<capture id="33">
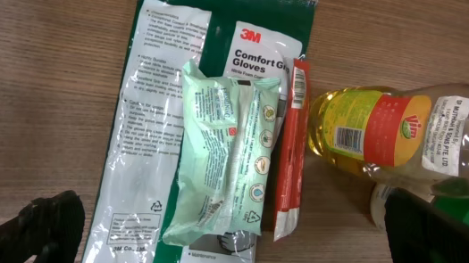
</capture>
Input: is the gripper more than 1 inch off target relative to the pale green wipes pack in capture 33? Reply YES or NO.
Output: NO
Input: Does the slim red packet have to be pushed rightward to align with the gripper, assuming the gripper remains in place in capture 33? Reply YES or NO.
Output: NO
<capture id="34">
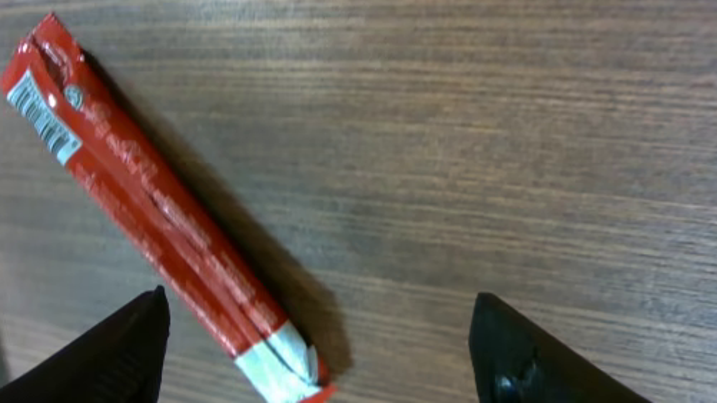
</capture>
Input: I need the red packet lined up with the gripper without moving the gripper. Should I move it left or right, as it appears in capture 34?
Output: right
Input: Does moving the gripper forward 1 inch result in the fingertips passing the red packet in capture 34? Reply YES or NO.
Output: NO
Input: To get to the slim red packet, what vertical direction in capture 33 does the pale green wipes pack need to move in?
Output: down
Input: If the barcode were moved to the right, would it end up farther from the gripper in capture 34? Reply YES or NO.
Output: NO
